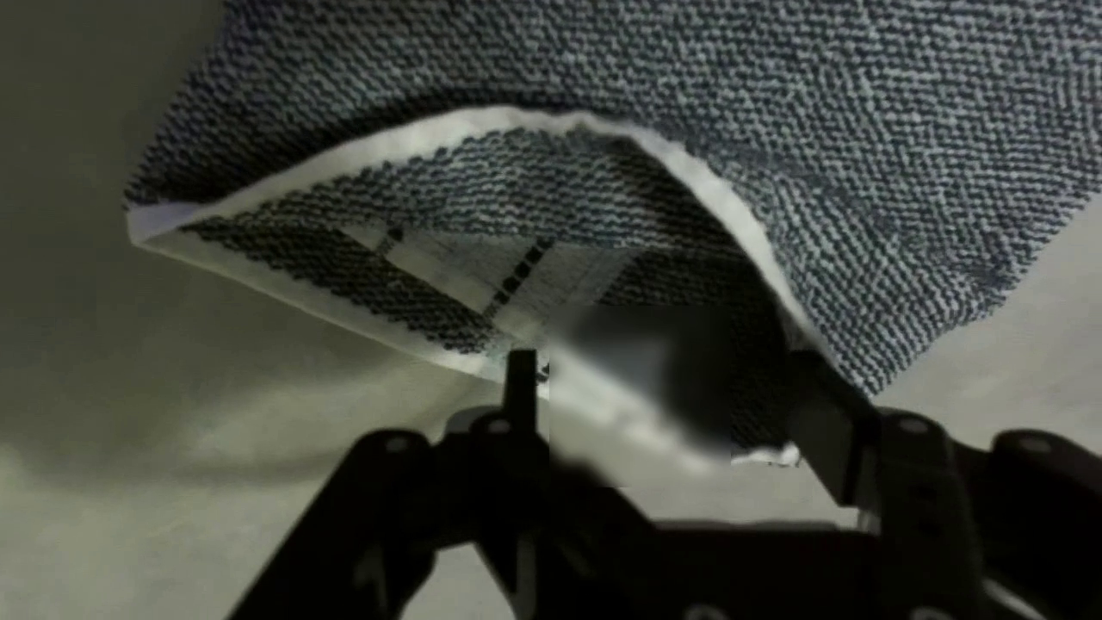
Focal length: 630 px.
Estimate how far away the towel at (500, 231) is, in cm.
17.7
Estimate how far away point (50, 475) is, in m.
0.248
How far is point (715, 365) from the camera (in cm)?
21.5
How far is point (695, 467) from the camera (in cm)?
27.8
